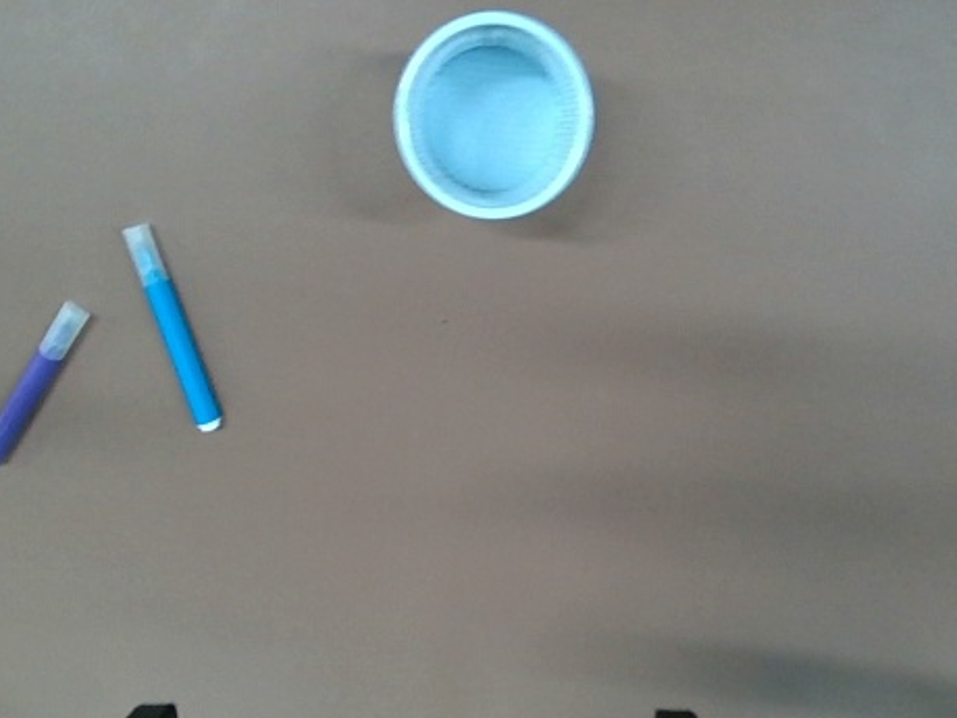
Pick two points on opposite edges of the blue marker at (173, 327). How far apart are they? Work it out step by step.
True size ≈ 13.2 cm
Endpoints: (134, 225), (213, 429)
Size in the image = √((213 - 134)² + (429 - 225)²) = 219 px
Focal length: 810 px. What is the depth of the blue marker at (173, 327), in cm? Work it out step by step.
Distance from the camera = focal length · true size / size in the image = 810 · 13.2 / 219 = 48.8 cm
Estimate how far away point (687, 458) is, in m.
0.53
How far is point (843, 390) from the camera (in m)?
0.52
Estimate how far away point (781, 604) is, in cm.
57.3
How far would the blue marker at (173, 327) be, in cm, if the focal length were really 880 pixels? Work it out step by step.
Distance from the camera = focal length · true size / size in the image = 880 · 13.2 / 219 = 53.0 cm
